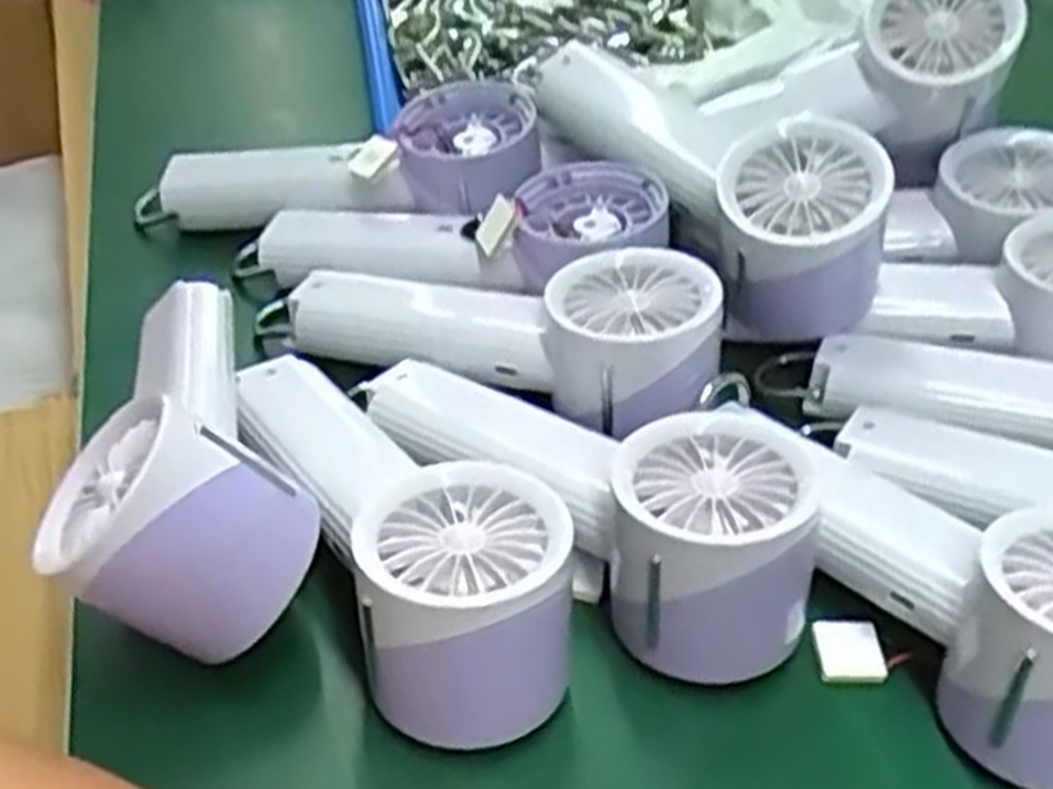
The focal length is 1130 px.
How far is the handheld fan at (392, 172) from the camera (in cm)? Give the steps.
Edge pixels: (140, 196), (542, 157)
Actual size ≈ 18.6 cm
Size in the image = sqrt((542 - 140)^2 + (196 - 157)^2) = 404 px
Distance = focal length * actual size / size in the image = 1130 * 18.6 / 404 = 52.0 cm
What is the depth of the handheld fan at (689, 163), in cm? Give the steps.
Edge pixels: (536, 105), (887, 105)
Actual size ≈ 14.5 cm
Size in the image = 887 - 536 = 351 px
Distance = focal length * actual size / size in the image = 1130 * 14.5 / 351 = 46.7 cm
